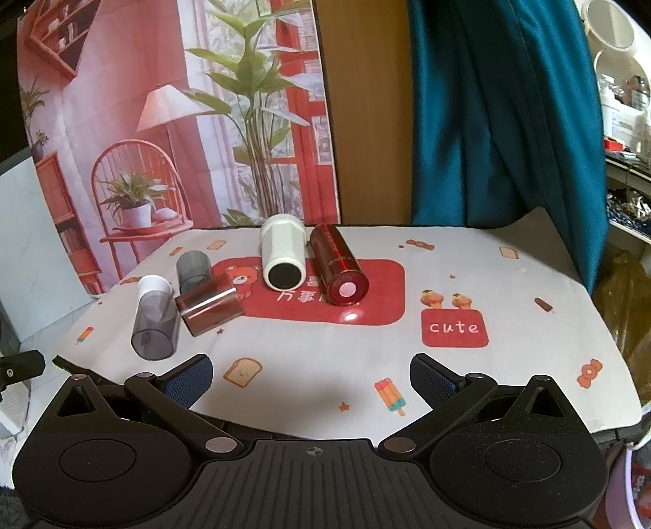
Q: How far away from the viewer does the spot at pixel (137, 486) sit? Answer in a sentence.
A: In this image, the depth of the spot at pixel (137, 486) is roughly 38 mm.
Q: Say the depth of the spot at pixel (136, 61). Answer in a sentence.
A: The camera sees the spot at pixel (136, 61) at a depth of 599 mm.
Q: If I'm looking through this camera, how far away is the spot at pixel (165, 152)? Answer in a sentence.
A: From the viewpoint of this photo, the spot at pixel (165, 152) is 788 mm away.
Q: distance from camera to the spot at pixel (63, 303)? Answer in a sentence.
A: The z-distance from the camera to the spot at pixel (63, 303) is 1261 mm.
Q: Which has more distance from the camera: the spot at pixel (121, 256) or the spot at pixel (344, 171)? Answer in a sentence.
A: Comparing the spot at pixel (121, 256) and the spot at pixel (344, 171), the more distant object is the spot at pixel (121, 256).
